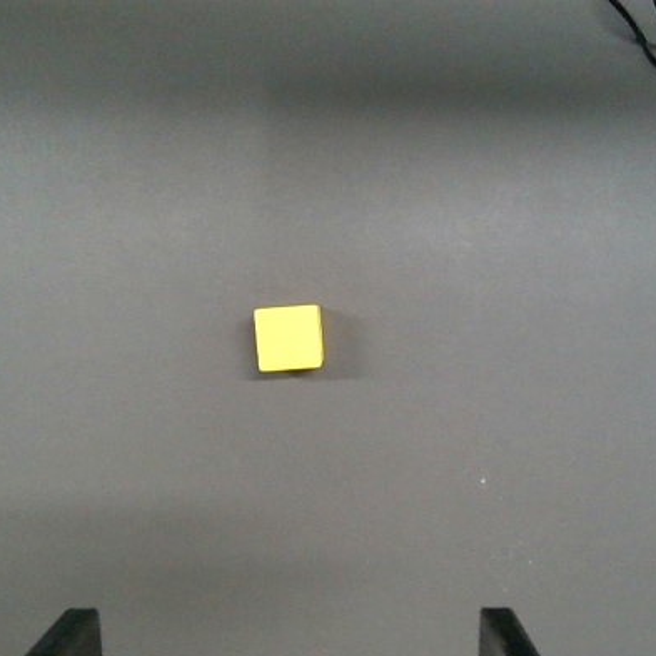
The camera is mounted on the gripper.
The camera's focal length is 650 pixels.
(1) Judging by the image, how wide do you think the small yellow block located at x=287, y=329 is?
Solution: About 5.2 cm.
